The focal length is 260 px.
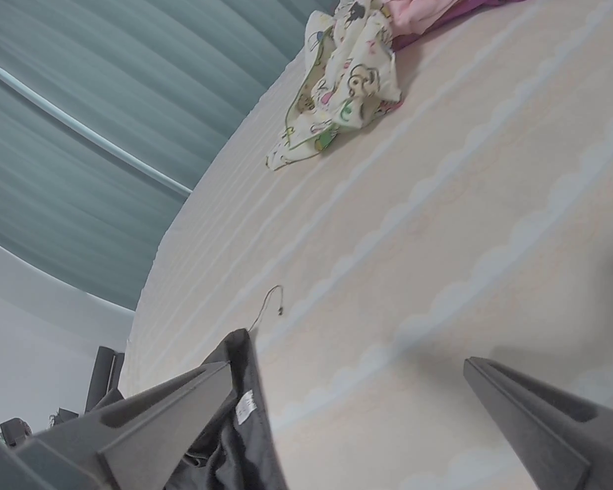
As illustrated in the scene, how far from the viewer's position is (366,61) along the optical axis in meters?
0.211

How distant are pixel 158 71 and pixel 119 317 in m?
2.173

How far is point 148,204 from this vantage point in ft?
5.571

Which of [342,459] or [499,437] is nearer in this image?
[499,437]

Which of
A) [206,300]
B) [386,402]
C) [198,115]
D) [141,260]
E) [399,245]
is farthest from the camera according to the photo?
[141,260]

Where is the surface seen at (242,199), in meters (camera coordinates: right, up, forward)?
(-0.128, 0.090, 0.503)

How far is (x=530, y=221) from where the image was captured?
0.338ft

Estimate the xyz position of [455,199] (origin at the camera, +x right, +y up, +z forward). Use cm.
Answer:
(9.5, 2.9, 14.6)

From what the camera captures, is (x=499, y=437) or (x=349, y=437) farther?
(x=349, y=437)

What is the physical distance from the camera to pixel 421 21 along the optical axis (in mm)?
226

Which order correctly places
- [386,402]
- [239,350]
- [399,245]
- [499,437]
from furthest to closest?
1. [239,350]
2. [399,245]
3. [386,402]
4. [499,437]

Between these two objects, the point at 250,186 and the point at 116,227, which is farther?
the point at 116,227

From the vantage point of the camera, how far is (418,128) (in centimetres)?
20.0

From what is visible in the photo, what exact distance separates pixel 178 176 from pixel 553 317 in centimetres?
188.5

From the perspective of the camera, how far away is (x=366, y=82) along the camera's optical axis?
0.215 meters

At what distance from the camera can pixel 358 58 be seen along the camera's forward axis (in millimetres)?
211

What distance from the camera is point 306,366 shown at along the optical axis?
0.611 feet

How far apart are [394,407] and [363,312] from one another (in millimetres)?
64

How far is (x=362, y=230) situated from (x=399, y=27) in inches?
10.54

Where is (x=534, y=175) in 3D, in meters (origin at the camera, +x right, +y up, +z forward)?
(0.127, 0.039, 0.108)

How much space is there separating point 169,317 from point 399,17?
71.7 cm

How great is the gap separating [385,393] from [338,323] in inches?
2.44

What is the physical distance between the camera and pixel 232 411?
0.224 metres
